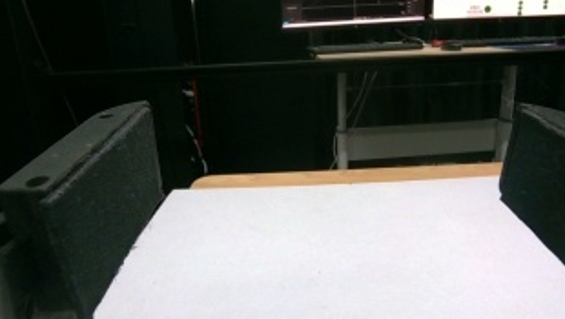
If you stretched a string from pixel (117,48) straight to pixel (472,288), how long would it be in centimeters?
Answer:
152.9
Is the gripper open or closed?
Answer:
The gripper is open.
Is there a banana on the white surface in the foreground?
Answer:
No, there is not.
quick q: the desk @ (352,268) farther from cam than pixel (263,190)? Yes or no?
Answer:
no
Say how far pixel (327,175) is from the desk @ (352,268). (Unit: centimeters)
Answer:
23.8
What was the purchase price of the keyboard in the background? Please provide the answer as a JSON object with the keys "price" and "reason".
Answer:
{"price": null, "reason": "The purchase price cannot be determined from the photo."}
